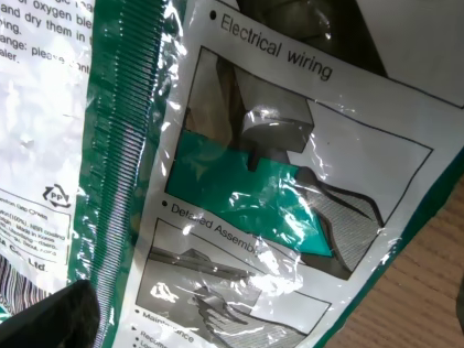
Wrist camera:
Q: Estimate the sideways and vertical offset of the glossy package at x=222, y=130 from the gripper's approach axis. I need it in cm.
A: left by 1.1 and up by 4.7
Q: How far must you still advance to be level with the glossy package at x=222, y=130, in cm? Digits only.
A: 0.7
